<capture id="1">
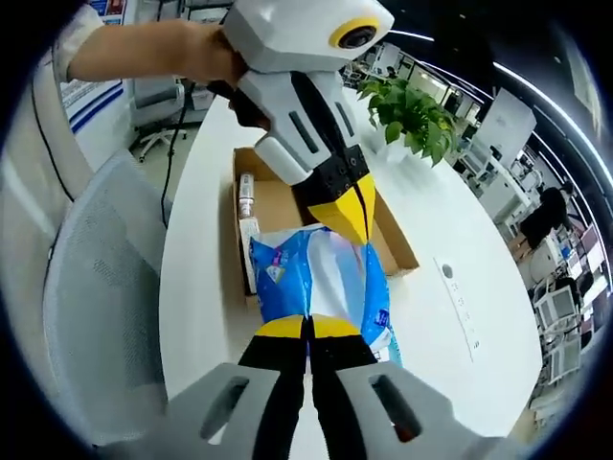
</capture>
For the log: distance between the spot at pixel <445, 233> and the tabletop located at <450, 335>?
11.7 inches
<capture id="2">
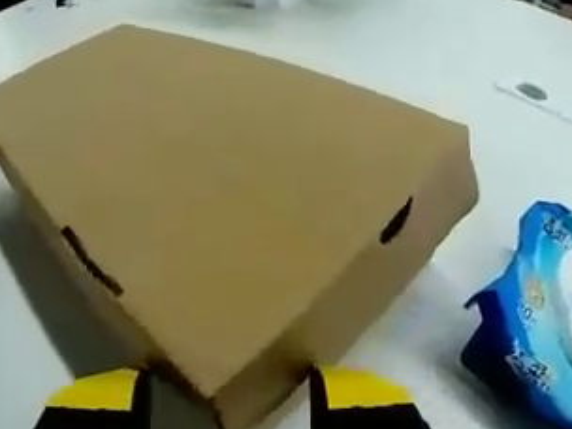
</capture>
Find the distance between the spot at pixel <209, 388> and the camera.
3.6 inches
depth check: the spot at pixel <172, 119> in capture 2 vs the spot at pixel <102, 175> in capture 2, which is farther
The spot at pixel <172, 119> in capture 2
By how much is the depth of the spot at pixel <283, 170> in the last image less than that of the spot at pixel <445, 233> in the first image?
13.3 inches
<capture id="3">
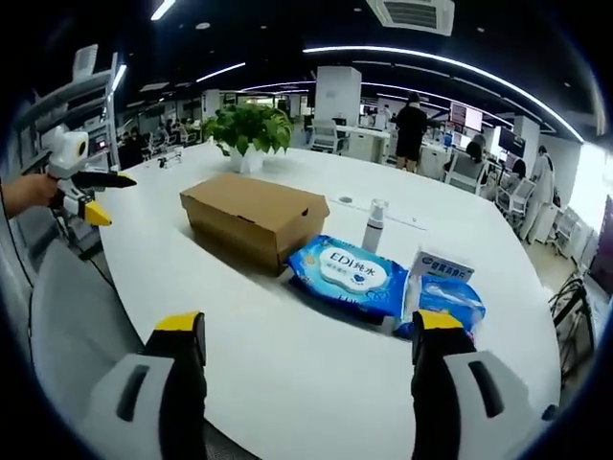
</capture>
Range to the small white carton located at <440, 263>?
11.2 inches
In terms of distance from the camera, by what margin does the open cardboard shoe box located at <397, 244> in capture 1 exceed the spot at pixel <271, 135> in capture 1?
11.1 inches
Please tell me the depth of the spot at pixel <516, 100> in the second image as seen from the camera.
14.7 inches
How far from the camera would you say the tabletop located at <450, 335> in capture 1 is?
11.6 inches
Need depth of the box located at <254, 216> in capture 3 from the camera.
12.5 inches
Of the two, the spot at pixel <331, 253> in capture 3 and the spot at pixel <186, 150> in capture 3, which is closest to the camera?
The spot at pixel <331, 253> in capture 3
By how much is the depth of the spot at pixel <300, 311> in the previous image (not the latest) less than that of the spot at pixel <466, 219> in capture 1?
18.4 inches
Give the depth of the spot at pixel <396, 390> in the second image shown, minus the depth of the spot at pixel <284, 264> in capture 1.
-1.7 inches
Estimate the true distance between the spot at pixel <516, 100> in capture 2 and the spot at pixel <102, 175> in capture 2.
16.3 inches
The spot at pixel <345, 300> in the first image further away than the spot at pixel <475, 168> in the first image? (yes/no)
No
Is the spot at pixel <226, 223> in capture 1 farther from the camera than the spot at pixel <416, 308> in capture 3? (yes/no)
Yes
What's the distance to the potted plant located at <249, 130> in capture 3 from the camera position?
26.5 inches
